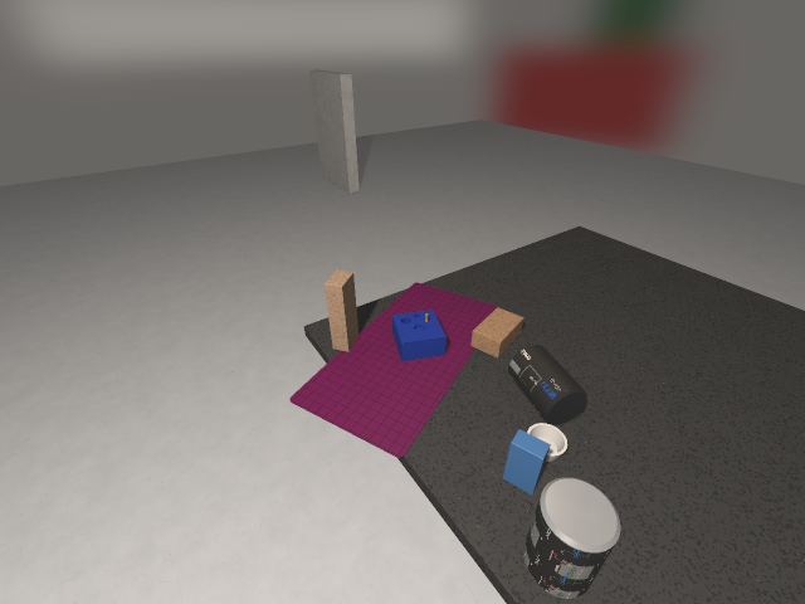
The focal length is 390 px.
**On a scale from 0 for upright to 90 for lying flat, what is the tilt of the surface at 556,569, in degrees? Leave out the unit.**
0

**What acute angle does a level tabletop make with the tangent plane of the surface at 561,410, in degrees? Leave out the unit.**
90

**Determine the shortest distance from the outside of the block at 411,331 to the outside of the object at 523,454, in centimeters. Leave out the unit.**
24

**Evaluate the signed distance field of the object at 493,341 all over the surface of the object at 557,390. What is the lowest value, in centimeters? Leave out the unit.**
5

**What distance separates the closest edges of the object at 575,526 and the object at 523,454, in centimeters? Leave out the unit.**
4

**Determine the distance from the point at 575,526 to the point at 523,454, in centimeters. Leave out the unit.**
12

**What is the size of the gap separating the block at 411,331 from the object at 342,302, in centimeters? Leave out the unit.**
7

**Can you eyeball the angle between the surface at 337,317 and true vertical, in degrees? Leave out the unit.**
0

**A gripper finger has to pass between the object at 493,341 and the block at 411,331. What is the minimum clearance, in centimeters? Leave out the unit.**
6

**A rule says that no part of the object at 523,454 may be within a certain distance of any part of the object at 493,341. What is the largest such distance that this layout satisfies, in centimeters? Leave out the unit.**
22

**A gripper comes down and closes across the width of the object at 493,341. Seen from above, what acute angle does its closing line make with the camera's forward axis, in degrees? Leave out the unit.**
51

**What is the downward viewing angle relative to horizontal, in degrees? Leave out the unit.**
34

